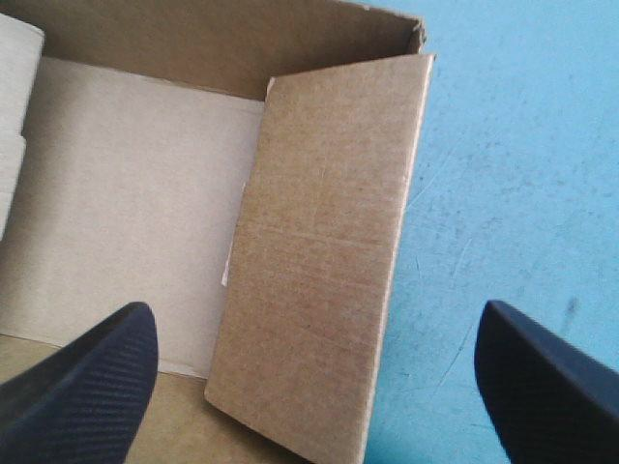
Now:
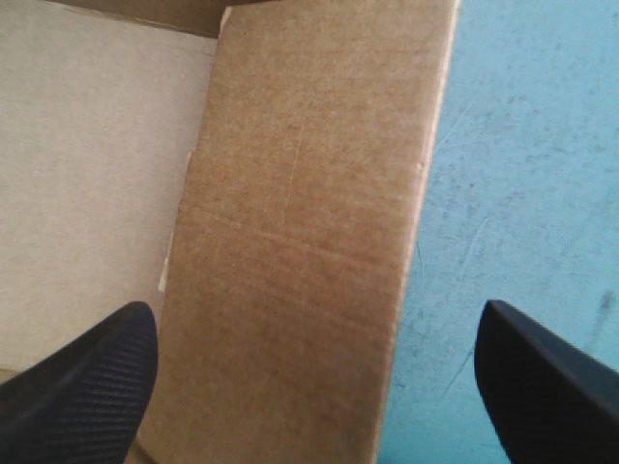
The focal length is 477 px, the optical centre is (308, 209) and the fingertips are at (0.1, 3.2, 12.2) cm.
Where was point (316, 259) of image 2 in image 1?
[336, 246]
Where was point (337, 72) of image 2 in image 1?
[349, 120]
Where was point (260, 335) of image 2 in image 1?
[298, 303]
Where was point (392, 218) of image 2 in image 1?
[386, 213]
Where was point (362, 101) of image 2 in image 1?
[366, 137]
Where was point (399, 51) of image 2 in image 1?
[391, 103]
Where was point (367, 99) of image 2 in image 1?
[369, 136]
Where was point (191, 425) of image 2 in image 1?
[246, 376]
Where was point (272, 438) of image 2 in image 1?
[306, 372]
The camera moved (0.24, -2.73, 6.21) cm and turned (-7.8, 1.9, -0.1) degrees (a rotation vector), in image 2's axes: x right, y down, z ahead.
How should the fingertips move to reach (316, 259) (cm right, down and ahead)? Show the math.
In image 1: (336, 246)
Lens distortion: small
Without the rotation = (336, 246) rotated by (7.8, -1.9, 0.1) degrees = (320, 181)
Parallax in y = 181 - 259 = -78 px
Pixels from centre = 181 - 209 = -28 px
Depth = (focal length * move down - pixels from centre * move ahead) / parallax = (477 * (-2.73) - (-28) * 6.21) / (-78) = (-1302.21 - (-173.88)) / (-78) = -1128.33 / (-78) = 14.5 cm
Right of the camera = (x - centre x) * depth / focal length = (316 - 308) * 14.5 / 477 = 0.2 cm
Down from the camera = (y - centre y) * depth / focal length = (259 - 209) * 14.5 / 477 = 1.5 cm
Offset = (right, down, depth) - fingertips = (0.2, 1.5, 14.5) - (0.1, 3.2, 12.2) = (0.1, -1.7, 2.3) cm
Between the fingers? no
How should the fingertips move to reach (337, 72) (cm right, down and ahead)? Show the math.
In image 1: (349, 120)
Lens distortion: small
Without the rotation = (349, 120) rotated by (7.8, -1.9, 0.1) degrees = (334, 51)
Parallax in y = 51 - 72 = -21 px
Pixels from centre = 51 - 209 = -158 px
Depth = (focal length * move down - pixels from centre * move ahead) / parallax = (477 * (-2.73) - (-158) * 6.21) / (-21) = (-1302.21 - (-981.18)) / (-21) = -321.03 / (-21) = 15.3 cm
Right of the camera = (x - centre x) * depth / focal length = (337 - 308) * 15.3 / 477 = 0.9 cm
Down from the camera = (y - centre y) * depth / focal length = (72 - 209) * 15.3 / 477 = -4.4 cm
Offset = (right, down, depth) - fingertips = (0.9, -4.4, 15.3) - (0.1, 3.2, 12.2) = (0.8, -7.6, 3.1) cm
Between the fingers? no
